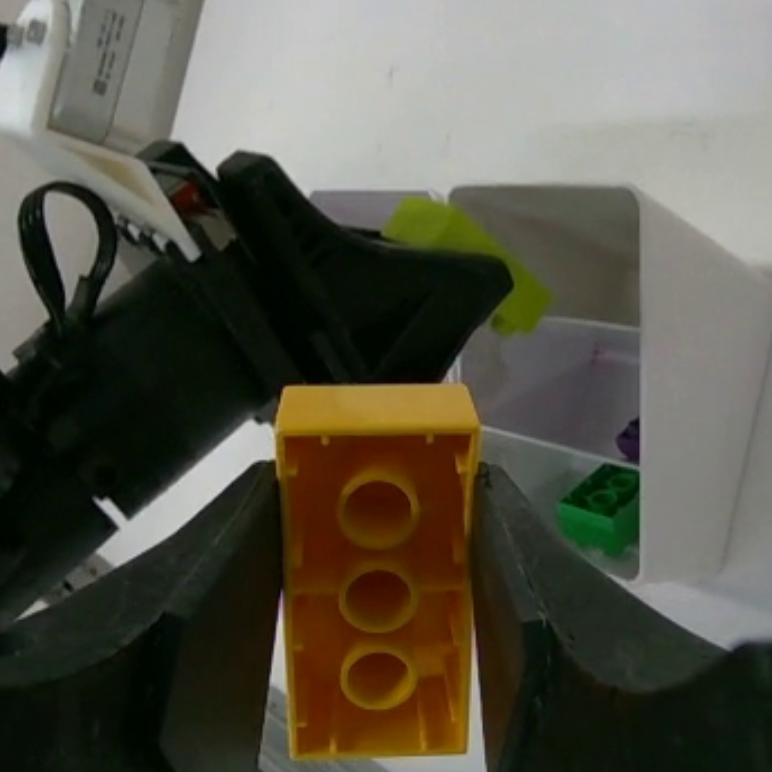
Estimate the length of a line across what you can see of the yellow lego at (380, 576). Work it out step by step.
True size ~ 6.4 cm
Opposite edges: (377, 387), (383, 755)
Apparent size = sqrt((383 - 377)**2 + (755 - 387)**2) = 368 px
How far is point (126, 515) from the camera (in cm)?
25.2
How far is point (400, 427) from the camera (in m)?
0.132
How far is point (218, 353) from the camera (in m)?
0.253
